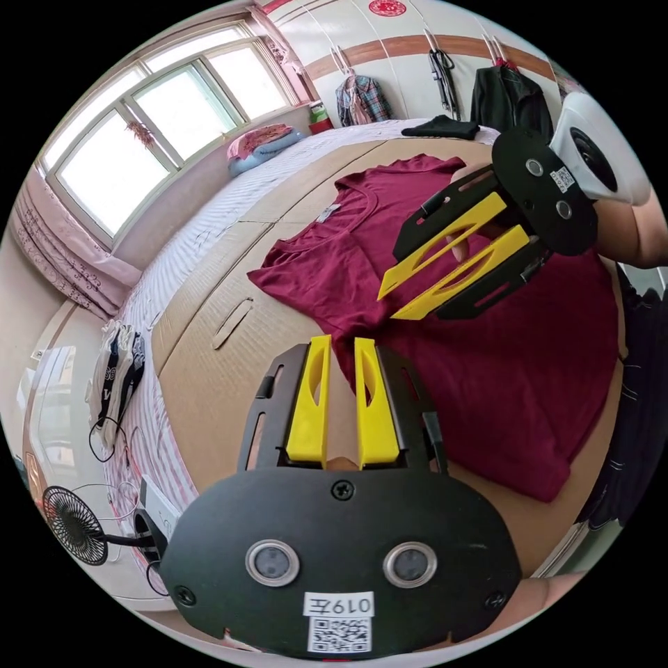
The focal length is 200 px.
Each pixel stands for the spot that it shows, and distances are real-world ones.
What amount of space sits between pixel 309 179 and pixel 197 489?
1259 millimetres

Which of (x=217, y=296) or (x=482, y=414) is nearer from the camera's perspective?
(x=482, y=414)

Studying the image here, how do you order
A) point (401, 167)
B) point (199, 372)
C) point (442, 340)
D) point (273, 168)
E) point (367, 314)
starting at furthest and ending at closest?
point (273, 168) > point (401, 167) > point (199, 372) > point (367, 314) > point (442, 340)

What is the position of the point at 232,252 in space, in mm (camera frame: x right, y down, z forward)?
(-421, -345, 682)

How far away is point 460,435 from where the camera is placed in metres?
0.20

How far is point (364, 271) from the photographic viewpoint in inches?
14.43

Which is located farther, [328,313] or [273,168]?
[273,168]

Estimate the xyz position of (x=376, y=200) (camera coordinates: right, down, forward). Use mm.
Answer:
(114, -392, 469)

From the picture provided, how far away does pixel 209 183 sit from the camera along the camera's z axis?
6.282ft

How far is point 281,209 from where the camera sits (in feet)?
2.31

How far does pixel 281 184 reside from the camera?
35.54 inches

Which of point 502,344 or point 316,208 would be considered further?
point 316,208

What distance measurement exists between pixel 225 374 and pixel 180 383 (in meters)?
0.23

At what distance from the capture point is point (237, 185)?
1599 millimetres

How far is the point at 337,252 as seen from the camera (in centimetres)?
41.7

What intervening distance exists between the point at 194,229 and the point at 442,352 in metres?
2.17

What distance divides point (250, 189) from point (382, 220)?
152.8 cm

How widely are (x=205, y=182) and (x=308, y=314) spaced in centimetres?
320.3

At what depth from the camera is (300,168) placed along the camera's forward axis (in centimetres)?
108.6

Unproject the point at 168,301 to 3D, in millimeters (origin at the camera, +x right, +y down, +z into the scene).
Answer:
(-947, -208, 853)

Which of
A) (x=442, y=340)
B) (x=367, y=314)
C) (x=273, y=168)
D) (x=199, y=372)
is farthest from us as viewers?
(x=273, y=168)

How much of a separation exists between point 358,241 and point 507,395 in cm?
41.4

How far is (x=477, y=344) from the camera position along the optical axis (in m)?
0.24
